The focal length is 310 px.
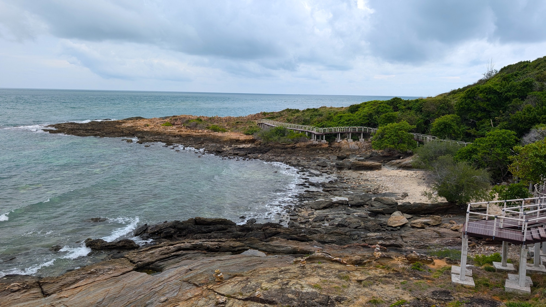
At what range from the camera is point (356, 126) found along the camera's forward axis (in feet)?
175

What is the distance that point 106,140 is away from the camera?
2330 inches

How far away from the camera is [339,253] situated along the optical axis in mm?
17234

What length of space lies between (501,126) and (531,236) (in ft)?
94.6

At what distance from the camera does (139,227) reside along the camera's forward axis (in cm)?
2270

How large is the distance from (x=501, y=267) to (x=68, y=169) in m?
42.5

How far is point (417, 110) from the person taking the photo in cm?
5491

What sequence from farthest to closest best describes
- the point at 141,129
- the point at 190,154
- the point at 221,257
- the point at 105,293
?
the point at 141,129, the point at 190,154, the point at 221,257, the point at 105,293

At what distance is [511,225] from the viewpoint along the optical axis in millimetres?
11383

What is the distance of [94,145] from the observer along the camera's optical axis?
174 feet

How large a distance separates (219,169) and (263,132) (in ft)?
56.9

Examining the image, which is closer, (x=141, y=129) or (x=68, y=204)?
(x=68, y=204)

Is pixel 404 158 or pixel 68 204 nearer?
pixel 68 204

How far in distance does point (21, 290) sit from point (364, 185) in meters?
28.6

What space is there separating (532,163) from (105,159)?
45.9 m

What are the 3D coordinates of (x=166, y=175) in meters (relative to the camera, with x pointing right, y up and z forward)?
(-12.75, -2.60, 37.19)

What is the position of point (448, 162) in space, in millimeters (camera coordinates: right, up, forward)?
(16264, -828, 28812)

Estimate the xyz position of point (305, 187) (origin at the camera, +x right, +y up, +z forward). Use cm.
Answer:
(355, -369, 3350)

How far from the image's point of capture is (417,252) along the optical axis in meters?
17.0

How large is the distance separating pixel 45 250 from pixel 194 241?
376 inches

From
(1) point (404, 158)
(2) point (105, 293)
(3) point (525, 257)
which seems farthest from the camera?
(1) point (404, 158)

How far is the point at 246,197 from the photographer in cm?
3066
